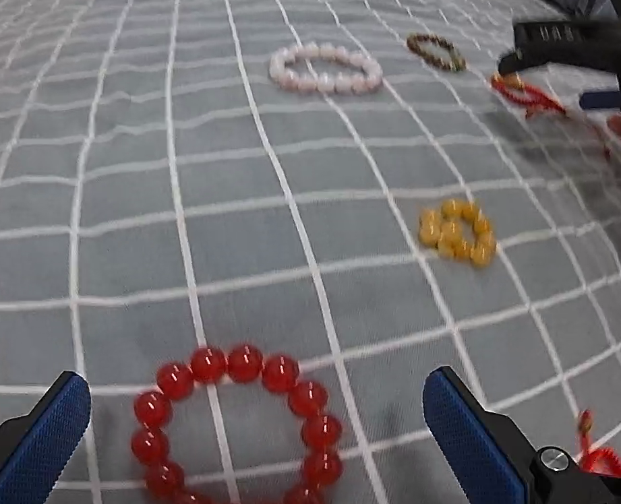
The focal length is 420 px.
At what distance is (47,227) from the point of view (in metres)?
0.164

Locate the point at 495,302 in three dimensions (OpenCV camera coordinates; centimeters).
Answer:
(8.7, 2.2, 17.8)

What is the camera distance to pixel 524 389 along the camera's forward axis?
155mm

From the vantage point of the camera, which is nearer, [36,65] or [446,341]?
[446,341]

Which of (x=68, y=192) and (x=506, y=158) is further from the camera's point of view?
(x=506, y=158)

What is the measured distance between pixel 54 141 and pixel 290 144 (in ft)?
0.445

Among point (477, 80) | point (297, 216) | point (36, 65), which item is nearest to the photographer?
point (297, 216)

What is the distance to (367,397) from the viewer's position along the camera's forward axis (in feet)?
0.483

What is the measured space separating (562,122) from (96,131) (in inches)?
13.89

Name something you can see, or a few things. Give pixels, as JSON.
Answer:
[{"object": "red bead bracelet", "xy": [237, 444]}, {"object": "pink-white bead bracelet", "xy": [326, 68]}, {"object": "yellow bead bracelet", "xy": [457, 232]}, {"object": "brown bead bracelet", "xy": [436, 52]}]

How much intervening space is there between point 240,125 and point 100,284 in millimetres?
118

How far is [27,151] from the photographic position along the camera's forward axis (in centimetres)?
19.1

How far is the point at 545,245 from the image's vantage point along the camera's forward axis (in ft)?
0.674

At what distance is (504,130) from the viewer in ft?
0.866

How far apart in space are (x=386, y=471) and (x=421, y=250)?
0.098 meters

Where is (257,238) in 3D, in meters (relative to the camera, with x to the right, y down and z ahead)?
(-0.023, -0.006, 0.177)

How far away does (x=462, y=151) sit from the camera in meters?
0.239

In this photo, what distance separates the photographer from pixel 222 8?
0.341 m
